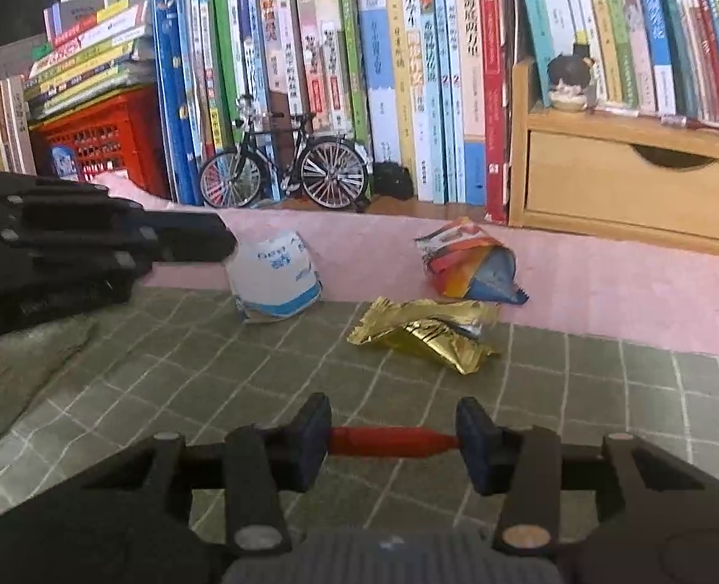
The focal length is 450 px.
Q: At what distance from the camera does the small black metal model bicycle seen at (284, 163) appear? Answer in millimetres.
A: 431 mm
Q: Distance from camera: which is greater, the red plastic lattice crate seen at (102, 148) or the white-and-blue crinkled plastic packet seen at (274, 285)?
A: the red plastic lattice crate
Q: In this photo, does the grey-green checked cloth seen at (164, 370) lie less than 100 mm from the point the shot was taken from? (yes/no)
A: no
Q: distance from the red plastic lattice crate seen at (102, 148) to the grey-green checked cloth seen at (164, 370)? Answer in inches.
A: 14.0 in
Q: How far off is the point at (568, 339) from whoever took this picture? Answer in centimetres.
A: 22.1 cm
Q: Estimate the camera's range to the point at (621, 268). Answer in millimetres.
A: 274 mm
